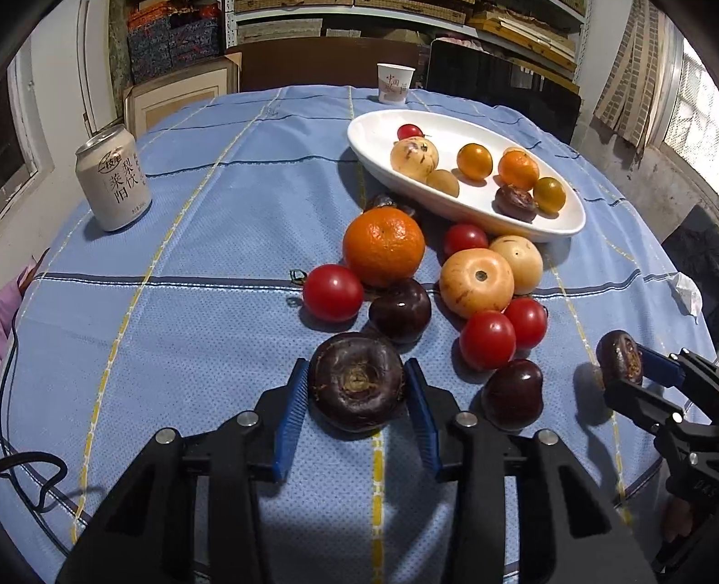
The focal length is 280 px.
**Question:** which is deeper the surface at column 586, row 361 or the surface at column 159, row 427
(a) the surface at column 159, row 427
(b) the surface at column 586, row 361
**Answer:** (b)

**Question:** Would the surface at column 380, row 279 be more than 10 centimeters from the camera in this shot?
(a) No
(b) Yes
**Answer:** (b)

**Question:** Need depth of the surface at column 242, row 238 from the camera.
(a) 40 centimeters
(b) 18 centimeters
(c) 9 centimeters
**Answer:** (b)

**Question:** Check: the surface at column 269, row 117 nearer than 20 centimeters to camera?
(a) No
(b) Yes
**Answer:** (a)

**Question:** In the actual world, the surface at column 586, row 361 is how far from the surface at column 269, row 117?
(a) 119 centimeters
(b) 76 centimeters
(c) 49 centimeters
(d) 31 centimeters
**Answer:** (c)

